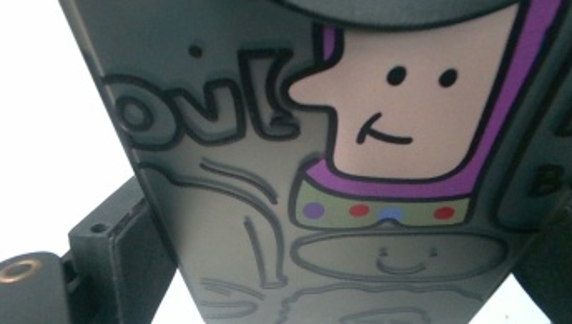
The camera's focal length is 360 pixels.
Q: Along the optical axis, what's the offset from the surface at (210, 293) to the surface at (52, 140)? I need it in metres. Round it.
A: around 0.07 meters
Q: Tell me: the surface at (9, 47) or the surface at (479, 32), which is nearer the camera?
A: the surface at (479, 32)
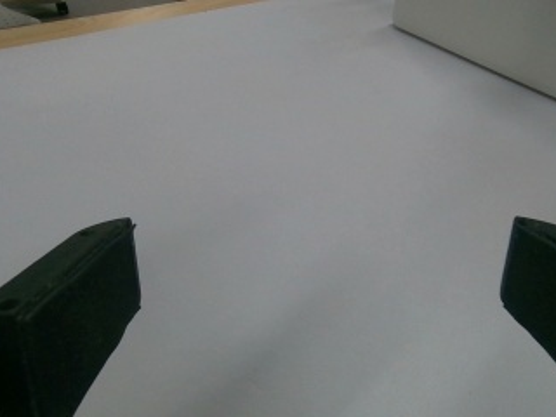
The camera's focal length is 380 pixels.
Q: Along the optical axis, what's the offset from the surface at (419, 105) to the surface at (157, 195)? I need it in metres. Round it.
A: around -0.10 meters
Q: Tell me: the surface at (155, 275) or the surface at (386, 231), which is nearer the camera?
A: the surface at (155, 275)
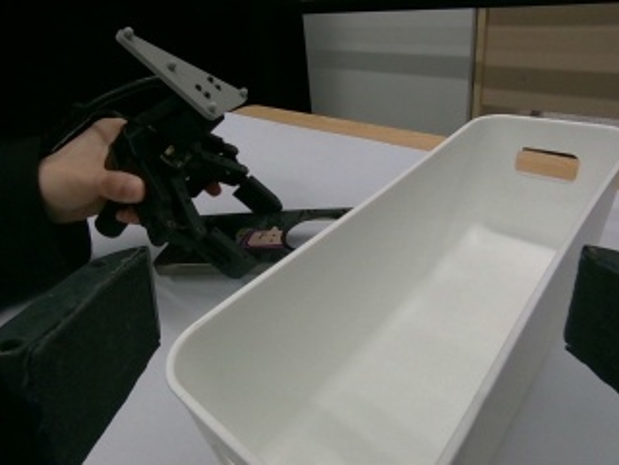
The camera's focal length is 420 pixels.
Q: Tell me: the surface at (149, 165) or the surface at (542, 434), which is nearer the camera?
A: the surface at (542, 434)
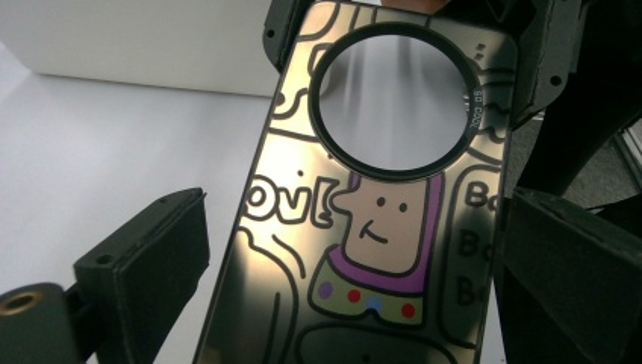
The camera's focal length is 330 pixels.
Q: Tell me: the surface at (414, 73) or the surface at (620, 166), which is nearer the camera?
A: the surface at (414, 73)
